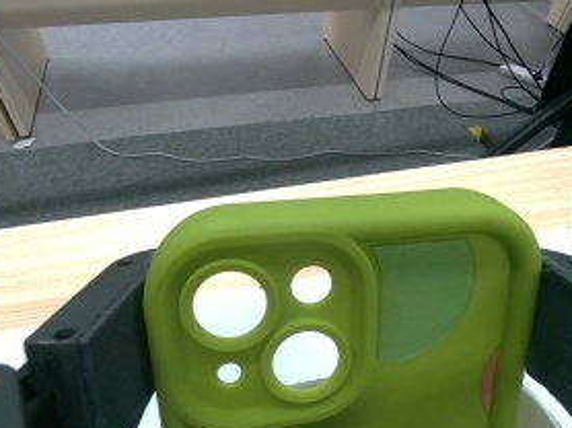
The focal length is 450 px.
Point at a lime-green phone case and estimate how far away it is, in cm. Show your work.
Pixel: (340, 307)
Edge pixels: (151, 338), (527, 338)
Span in the image = 527 - 151 = 376 px
Physical span: about 7.3 cm
Depth = focal length * physical span / span in the image = 450 * 7.3 / 376 = 8.7 cm
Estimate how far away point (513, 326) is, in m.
0.09
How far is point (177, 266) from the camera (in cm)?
7.5
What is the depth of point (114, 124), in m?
1.50
